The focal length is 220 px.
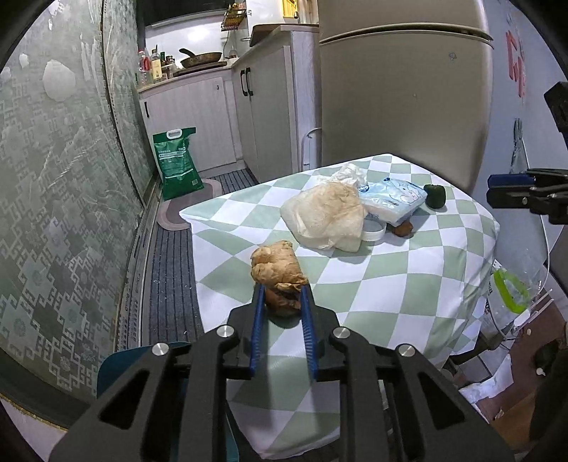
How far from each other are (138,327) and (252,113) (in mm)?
935

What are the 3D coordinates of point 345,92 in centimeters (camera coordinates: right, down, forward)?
(13.2, -29.7, 37.1)

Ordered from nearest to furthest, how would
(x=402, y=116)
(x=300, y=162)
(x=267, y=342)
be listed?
(x=267, y=342)
(x=402, y=116)
(x=300, y=162)

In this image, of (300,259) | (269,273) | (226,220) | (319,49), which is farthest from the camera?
(319,49)

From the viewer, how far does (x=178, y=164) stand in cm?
114.3

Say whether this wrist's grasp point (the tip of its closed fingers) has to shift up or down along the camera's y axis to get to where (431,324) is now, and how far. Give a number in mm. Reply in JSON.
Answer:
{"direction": "down", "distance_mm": 21}

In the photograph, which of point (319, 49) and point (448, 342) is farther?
point (319, 49)

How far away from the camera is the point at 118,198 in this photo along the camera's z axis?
638mm

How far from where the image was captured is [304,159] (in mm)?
592

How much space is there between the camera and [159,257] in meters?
0.818

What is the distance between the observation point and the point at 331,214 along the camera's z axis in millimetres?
163

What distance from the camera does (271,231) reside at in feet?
0.624

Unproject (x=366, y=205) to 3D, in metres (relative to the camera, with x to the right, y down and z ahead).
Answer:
(0.070, -0.024, 0.170)

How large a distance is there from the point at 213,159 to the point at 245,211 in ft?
4.214

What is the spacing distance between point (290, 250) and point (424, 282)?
93 mm

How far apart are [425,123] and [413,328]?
281mm

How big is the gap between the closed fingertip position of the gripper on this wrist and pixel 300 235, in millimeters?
61

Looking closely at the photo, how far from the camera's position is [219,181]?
1.339m

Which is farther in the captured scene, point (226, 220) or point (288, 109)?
point (288, 109)

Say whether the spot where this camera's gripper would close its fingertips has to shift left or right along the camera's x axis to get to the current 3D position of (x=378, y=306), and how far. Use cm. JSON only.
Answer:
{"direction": "right", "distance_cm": 5.5}

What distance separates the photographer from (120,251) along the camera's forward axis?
1.914ft

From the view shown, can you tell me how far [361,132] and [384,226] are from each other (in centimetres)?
30.3

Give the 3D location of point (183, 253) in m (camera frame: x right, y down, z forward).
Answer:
(-0.405, 0.073, 0.833)

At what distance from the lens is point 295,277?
0.126 metres

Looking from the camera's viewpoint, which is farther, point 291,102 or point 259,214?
point 291,102

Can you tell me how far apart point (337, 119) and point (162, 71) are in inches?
49.51

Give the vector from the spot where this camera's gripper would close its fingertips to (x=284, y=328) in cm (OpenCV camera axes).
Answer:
(0.2, 1.4, -2.2)
